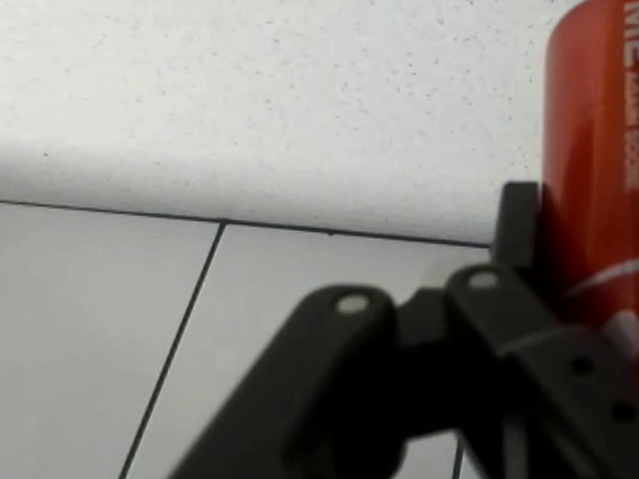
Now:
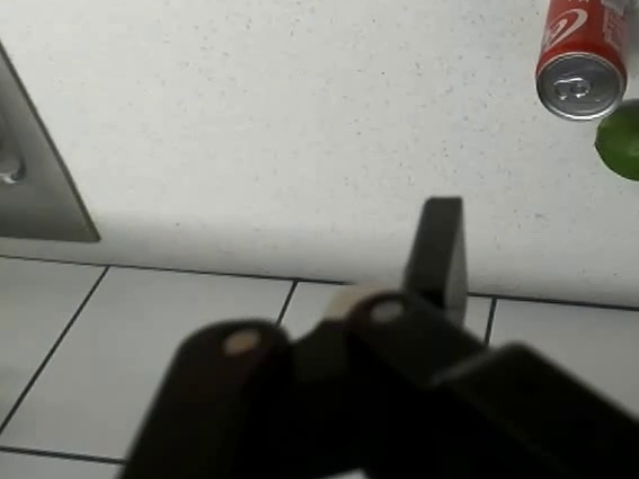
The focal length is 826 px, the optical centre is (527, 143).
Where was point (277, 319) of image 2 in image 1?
[199, 278]
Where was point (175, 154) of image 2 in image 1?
[12, 66]
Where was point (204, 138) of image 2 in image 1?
[47, 44]
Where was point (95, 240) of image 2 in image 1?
out of view
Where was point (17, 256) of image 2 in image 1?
out of view
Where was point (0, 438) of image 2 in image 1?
out of view
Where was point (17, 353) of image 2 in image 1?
out of view
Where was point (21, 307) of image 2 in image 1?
out of view
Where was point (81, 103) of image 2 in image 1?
out of view
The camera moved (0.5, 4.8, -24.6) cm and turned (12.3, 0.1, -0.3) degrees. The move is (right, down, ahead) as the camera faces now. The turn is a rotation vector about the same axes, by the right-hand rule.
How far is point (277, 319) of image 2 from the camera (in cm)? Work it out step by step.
Match in image 1: (199, 278)
Lens distortion: small
Without the rotation = (199, 278) rotated by (-12.3, -0.1, 0.3) degrees = (176, 468)
Parallax in y = 468 - 319 = 149 px
Pixels from centre = 468 - 143 = 325 px
Depth = (focal length * move down - pixels from centre * move ahead) / parallax = (826 * 4.8 - 325 * (-24.6)) / 149 = (3964.8 - (-7995)) / 149 = 11959.8 / 149 = 80.3 cm
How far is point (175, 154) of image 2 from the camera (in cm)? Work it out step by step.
Match in image 1: (12, 66)
Lens distortion: small
Without the rotation = (12, 66) rotated by (-12.3, -0.1, 0.3) degrees = (9, 241)
Parallax in x = 9 - 175 = -166 px
Pixels from centre = 9 - 527 = -518 px
Depth = (focal length * move right - pixels from centre * move ahead) / parallax = (826 * 0.5 - (-518) * (-24.6)) / (-166) = (413 - 12742.8) / (-166) = -12329.8 / (-166) = 74.3 cm
